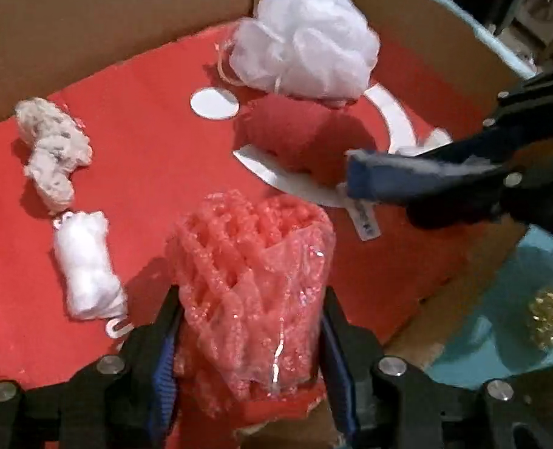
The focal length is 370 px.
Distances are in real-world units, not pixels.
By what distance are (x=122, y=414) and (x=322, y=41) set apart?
0.683 feet

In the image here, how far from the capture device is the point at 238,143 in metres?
0.216

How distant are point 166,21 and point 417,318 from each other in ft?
0.830

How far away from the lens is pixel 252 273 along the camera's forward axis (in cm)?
9.0

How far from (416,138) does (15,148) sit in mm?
272

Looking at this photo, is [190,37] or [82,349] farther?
[190,37]

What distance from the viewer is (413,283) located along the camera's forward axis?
0.610ft

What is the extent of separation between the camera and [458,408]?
0.067 metres

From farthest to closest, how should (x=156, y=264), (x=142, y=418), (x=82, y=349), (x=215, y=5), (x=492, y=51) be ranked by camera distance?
(x=215, y=5) > (x=492, y=51) > (x=156, y=264) > (x=82, y=349) > (x=142, y=418)

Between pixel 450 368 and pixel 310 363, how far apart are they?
13.3 centimetres

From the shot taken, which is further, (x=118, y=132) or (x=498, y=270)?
(x=118, y=132)

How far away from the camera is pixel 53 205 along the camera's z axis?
168 mm

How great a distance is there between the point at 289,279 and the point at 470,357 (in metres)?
0.150

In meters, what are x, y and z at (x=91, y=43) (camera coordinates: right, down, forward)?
(-0.125, -0.122, 0.209)

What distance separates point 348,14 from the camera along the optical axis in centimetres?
20.3

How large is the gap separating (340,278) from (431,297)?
0.163 feet

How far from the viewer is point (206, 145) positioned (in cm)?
21.3

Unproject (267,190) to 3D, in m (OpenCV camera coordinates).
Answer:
(-0.005, -0.019, 0.203)

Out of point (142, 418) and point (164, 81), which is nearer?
point (142, 418)

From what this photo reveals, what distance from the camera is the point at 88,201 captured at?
7.26 inches

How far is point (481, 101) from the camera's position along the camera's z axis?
0.229 m

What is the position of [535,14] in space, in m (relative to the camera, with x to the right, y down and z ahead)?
(1.774, -1.351, 1.741)

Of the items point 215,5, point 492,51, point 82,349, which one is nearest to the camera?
point 82,349
